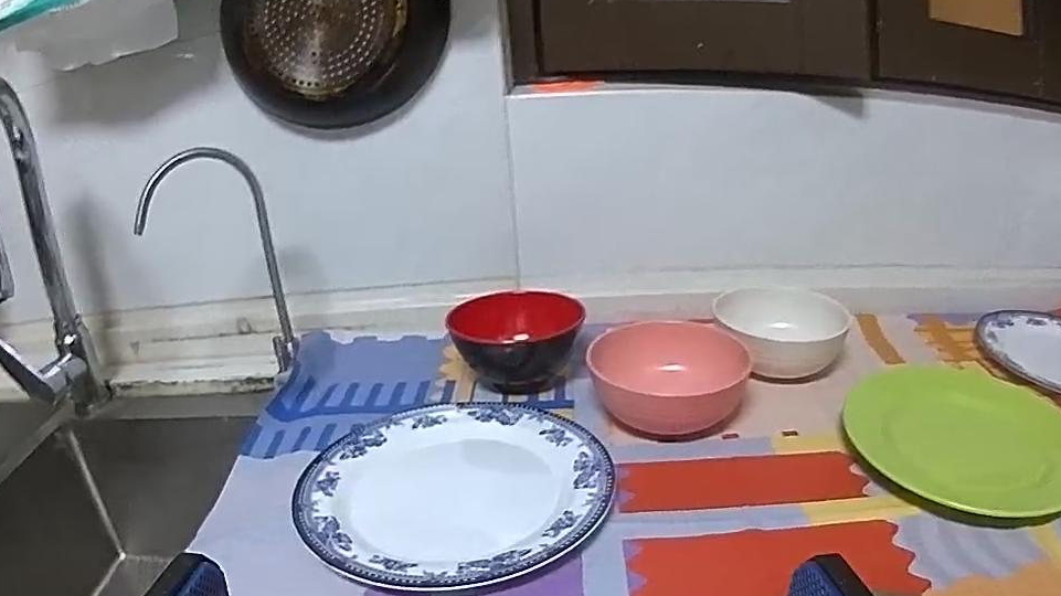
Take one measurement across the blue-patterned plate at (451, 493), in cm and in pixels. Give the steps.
Actual size ≈ 20.5 cm
Edges: (292, 503), (613, 491)
Size in the image = √((613 − 292)² + (503 − 491)²) = 321 px
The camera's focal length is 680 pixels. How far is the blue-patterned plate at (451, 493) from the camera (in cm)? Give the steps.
Depth = focal length × actual size / size in the image = 680 × 20.5 / 321 = 43.4 cm
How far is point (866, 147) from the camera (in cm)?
57.7
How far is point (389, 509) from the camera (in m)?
0.43
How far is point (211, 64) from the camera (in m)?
0.57
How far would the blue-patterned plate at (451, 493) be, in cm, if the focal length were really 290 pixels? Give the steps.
Depth = focal length × actual size / size in the image = 290 × 20.5 / 321 = 18.5 cm
